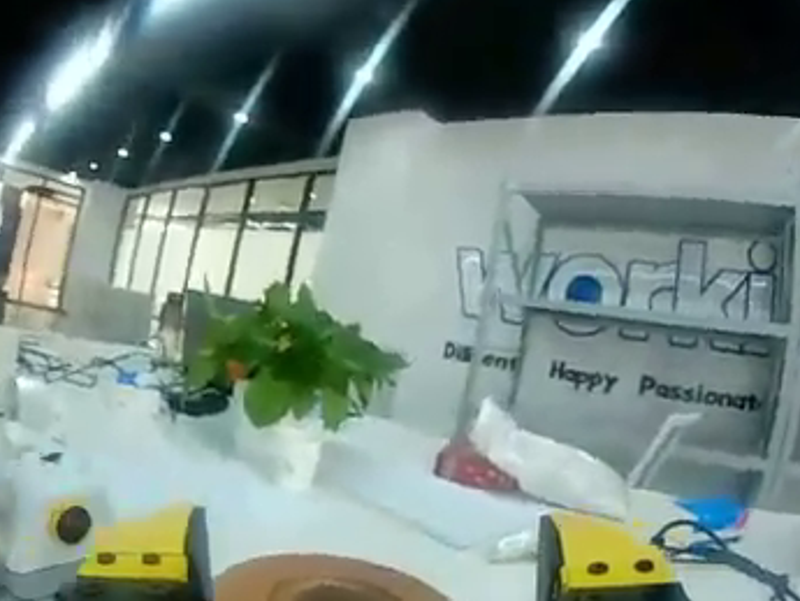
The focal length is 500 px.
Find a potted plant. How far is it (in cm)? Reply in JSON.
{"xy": [304, 372], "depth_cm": 83.0}
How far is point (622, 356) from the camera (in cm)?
252.7
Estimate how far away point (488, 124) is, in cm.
338.4
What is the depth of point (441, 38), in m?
2.950
